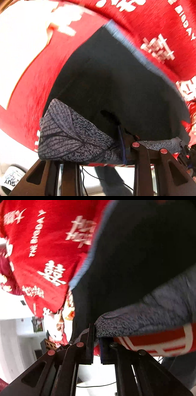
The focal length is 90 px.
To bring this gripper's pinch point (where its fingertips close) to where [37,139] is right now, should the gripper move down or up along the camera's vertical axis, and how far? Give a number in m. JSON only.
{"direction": "down", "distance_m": 0.048}

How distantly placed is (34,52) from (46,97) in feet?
0.369

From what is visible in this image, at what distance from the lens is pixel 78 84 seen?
161mm

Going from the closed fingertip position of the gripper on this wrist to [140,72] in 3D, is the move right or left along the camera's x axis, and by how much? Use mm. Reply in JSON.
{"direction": "right", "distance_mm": 106}

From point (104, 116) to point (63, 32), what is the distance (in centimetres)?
25.9

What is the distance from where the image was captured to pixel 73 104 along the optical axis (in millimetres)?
148

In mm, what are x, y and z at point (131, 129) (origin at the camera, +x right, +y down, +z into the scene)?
(71, 69, 185)

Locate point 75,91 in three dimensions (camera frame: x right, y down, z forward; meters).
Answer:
(-0.038, -0.012, 0.156)

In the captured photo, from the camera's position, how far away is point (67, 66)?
0.528 feet

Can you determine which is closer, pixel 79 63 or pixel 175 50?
pixel 79 63

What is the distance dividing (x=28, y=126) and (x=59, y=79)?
0.421 ft

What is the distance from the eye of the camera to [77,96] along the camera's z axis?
0.155 meters

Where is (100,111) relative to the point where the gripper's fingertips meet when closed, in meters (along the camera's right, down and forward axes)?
(-0.009, -0.017, 0.039)

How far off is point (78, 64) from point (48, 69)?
0.078m

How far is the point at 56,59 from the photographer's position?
19.7 cm

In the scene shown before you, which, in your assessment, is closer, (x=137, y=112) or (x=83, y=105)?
(x=83, y=105)

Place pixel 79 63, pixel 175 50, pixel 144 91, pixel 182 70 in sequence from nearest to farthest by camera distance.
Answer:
pixel 79 63
pixel 144 91
pixel 175 50
pixel 182 70

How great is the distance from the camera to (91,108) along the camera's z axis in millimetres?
161

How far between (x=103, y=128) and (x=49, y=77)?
15.8 cm

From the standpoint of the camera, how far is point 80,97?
0.157 metres

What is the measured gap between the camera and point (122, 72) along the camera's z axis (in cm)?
21.2

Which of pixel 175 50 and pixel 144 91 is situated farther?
pixel 175 50

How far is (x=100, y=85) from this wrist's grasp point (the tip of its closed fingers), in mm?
83

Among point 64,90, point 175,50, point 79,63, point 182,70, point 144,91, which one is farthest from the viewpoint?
point 182,70

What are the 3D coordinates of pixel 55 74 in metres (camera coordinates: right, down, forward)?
(-0.098, -0.054, 0.193)

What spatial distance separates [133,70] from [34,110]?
0.259m

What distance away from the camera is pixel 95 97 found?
0.557 feet
